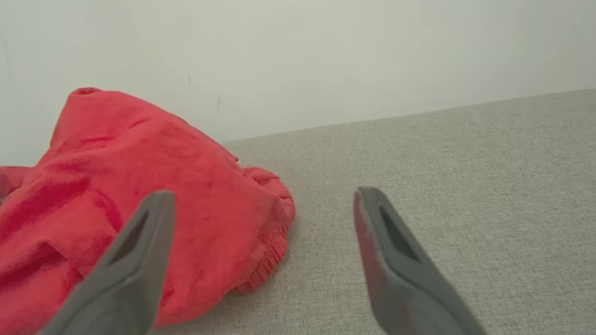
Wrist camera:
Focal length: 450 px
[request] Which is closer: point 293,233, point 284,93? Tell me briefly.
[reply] It's point 293,233.
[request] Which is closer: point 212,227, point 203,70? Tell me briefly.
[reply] It's point 212,227.
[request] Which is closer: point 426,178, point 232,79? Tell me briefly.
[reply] It's point 426,178.
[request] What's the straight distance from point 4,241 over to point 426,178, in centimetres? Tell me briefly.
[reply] About 27.1 centimeters.
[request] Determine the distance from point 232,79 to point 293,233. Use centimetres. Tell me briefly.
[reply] 38.1 centimeters
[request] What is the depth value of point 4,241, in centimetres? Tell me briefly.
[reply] Point 4,241 sits about 19.7 centimeters away.
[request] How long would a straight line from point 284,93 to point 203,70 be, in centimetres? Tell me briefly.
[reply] approx 11.6 centimeters
